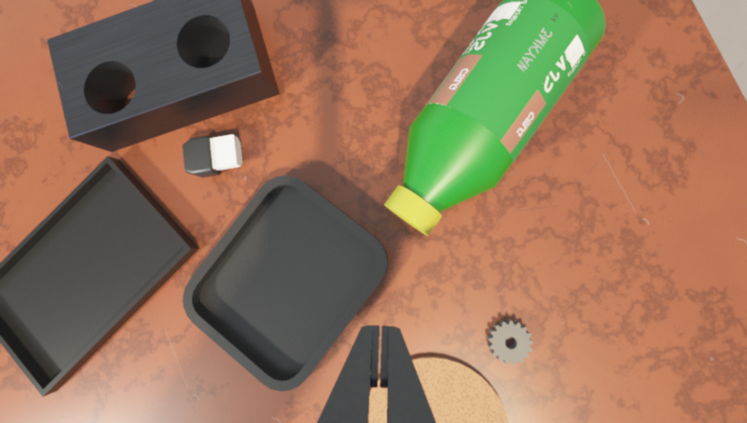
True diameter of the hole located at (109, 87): 3.3 centimeters
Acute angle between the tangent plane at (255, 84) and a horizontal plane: 90°
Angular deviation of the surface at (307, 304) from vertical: 90°
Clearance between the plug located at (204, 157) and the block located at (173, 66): 1.5 centimeters
